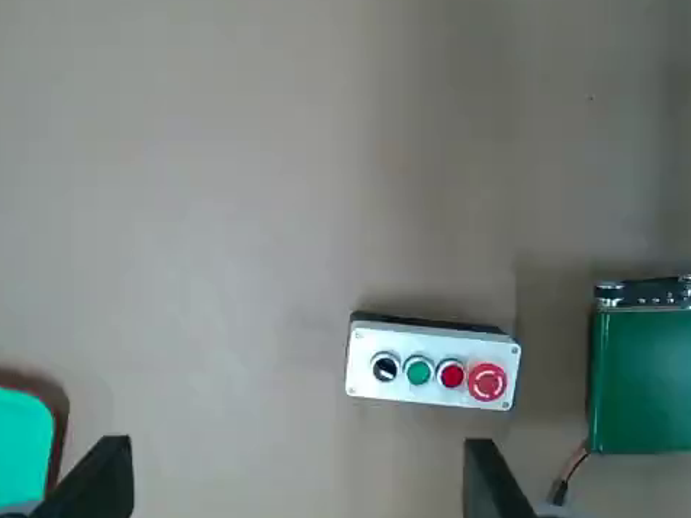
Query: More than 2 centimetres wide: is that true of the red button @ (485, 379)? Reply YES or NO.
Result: YES
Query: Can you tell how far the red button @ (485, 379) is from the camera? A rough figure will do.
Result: ~54 centimetres
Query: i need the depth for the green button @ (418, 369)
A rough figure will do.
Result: ~55 centimetres
